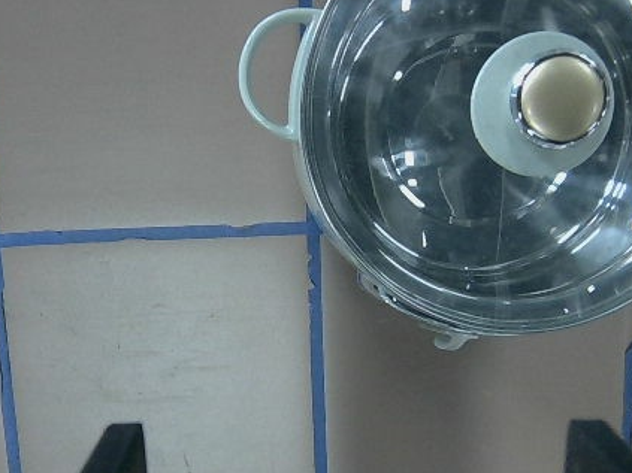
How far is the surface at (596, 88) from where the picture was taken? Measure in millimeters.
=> 318 millimeters
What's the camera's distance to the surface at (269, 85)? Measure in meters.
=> 0.508 meters
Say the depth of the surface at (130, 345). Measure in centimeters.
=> 52.5 centimeters
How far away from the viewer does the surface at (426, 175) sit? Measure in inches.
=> 16.3 inches
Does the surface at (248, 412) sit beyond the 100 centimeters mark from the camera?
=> no
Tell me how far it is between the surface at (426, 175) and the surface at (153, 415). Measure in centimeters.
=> 28.3 centimeters
